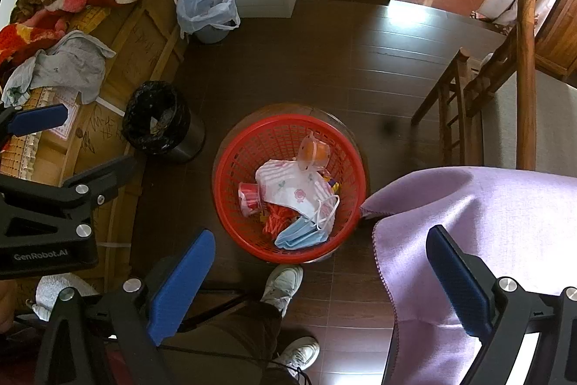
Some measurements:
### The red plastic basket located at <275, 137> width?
20.9 cm

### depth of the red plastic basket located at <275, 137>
That's 42.3 cm.

